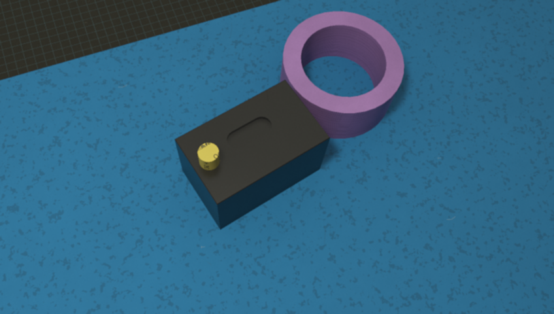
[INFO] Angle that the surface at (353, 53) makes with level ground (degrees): 90
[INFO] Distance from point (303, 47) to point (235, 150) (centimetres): 13
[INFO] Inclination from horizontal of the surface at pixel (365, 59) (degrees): 90
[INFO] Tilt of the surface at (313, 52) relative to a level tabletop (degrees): 90
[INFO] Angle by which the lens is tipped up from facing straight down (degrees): 25
